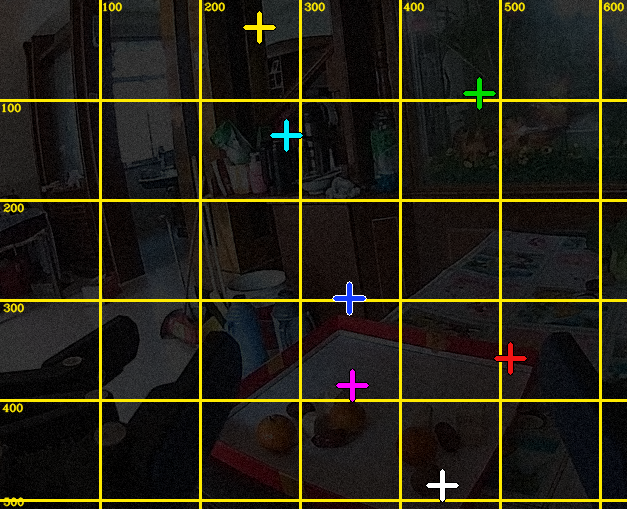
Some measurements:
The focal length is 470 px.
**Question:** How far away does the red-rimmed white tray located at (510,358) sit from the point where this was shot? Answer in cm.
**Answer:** 45 centimetres

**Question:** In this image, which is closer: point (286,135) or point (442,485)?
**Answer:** point (442,485)

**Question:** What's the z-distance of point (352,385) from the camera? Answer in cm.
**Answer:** 47 centimetres

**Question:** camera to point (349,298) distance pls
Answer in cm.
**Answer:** 186 centimetres

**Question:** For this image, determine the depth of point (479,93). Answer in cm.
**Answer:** 150 centimetres

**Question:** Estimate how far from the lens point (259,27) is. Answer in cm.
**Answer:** 228 centimetres

